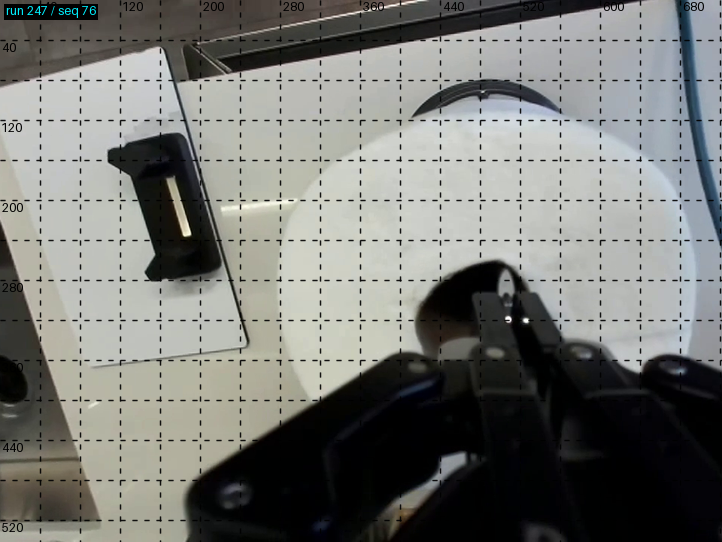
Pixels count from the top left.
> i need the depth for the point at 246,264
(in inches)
22.7
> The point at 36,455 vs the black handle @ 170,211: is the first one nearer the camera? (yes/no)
no
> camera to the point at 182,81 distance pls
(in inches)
21.9
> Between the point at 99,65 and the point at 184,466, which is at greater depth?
point at 184,466
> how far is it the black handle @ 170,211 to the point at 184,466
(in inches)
12.2
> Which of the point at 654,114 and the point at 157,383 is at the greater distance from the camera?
point at 157,383
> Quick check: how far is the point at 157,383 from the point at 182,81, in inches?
13.0
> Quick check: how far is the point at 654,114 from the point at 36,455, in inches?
31.9
